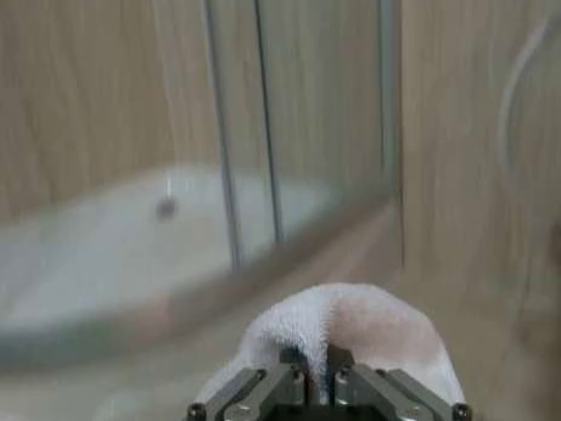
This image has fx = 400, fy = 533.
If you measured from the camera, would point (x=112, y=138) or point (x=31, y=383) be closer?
point (x=31, y=383)
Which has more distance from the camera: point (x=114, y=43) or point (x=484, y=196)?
point (x=114, y=43)
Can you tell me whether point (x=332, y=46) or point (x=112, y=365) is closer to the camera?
point (x=112, y=365)
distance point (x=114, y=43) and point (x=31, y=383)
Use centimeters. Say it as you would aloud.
ninety centimetres
